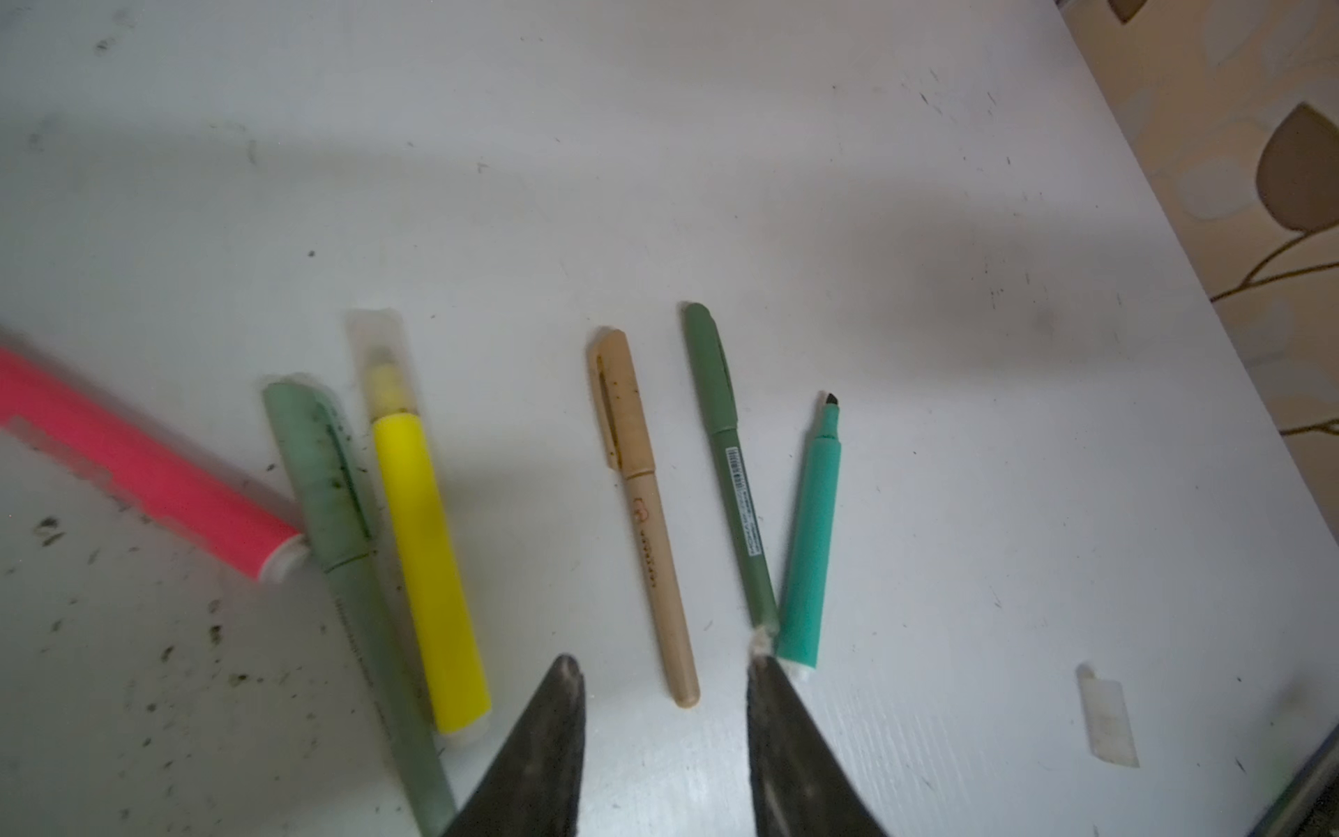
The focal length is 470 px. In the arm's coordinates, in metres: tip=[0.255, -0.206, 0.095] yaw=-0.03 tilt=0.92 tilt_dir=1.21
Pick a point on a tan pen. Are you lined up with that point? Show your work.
Tan pen: pixel (611, 356)
Where the gripper would land if lowered straight down: (577, 654)
Offset right in the picture ~ 0.003 m
Offset up in the picture ~ 0.104 m
Picture right, in the arm's axes = (cos(yaw), sin(yaw)) = (cos(-0.03), sin(-0.03)) = (1.000, -0.030)
Picture up, in the arm's axes = (-sin(yaw), cos(yaw)) = (0.030, 1.000)
Move = offset right * picture right + offset up * picture up = 0.003 * (1.000, -0.030) + 0.104 * (0.030, 1.000) = (0.006, 0.104) m
Goal = tip + move = (0.255, -0.206) + (0.006, 0.104) = (0.261, -0.102) m
Length of the move = sqrt(0.006**2 + 0.104**2) = 0.104 m
Lined up (within 0.02 m)? 0.104 >= 0.02, so no
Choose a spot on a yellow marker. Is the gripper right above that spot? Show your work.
Yellow marker: pixel (453, 667)
Where the gripper would land if lowered straight down: (577, 654)
Offset right in the picture ~ -0.041 m
Offset up in the picture ~ -0.001 m
Picture right, in the arm's axes = (cos(yaw), sin(yaw)) = (cos(-0.03), sin(-0.03)) = (1.000, -0.030)
Picture up, in the arm's axes = (-sin(yaw), cos(yaw)) = (0.030, 1.000)
Move = offset right * picture right + offset up * picture up = -0.041 * (1.000, -0.030) + (-0.001) * (0.030, 1.000) = (-0.041, 0.000) m
Goal = tip + move = (0.255, -0.206) + (-0.041, 0.000) = (0.214, -0.206) m
Length of the move = sqrt((-0.041)**2 + 0.000**2) = 0.041 m
Lined up (within 0.02 m)? 0.041 >= 0.02, so no
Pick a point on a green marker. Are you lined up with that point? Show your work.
Green marker: pixel (699, 326)
Where the gripper would land if lowered straight down: (577, 654)
Offset right in the picture ~ 0.043 m
Offset up in the picture ~ 0.125 m
Picture right, in the arm's axes = (cos(yaw), sin(yaw)) = (cos(-0.03), sin(-0.03)) = (1.000, -0.030)
Picture up, in the arm's axes = (-sin(yaw), cos(yaw)) = (0.030, 1.000)
Move = offset right * picture right + offset up * picture up = 0.043 * (1.000, -0.030) + 0.125 * (0.030, 1.000) = (0.047, 0.124) m
Goal = tip + move = (0.255, -0.206) + (0.047, 0.124) = (0.302, -0.082) m
Length of the move = sqrt(0.047**2 + 0.124**2) = 0.133 m
Lined up (within 0.02 m)? 0.133 >= 0.02, so no
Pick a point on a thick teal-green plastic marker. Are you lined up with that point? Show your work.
Thick teal-green plastic marker: pixel (304, 423)
Where the gripper would land if lowered straight down: (577, 654)
Offset right in the picture ~ -0.095 m
Offset up in the picture ~ 0.066 m
Picture right, in the arm's axes = (cos(yaw), sin(yaw)) = (cos(-0.03), sin(-0.03)) = (1.000, -0.030)
Picture up, in the arm's axes = (-sin(yaw), cos(yaw)) = (0.030, 1.000)
Move = offset right * picture right + offset up * picture up = -0.095 * (1.000, -0.030) + 0.066 * (0.030, 1.000) = (-0.093, 0.069) m
Goal = tip + move = (0.255, -0.206) + (-0.093, 0.069) = (0.162, -0.137) m
Length of the move = sqrt((-0.093)**2 + 0.069**2) = 0.116 m
Lined up (within 0.02 m)? 0.116 >= 0.02, so no
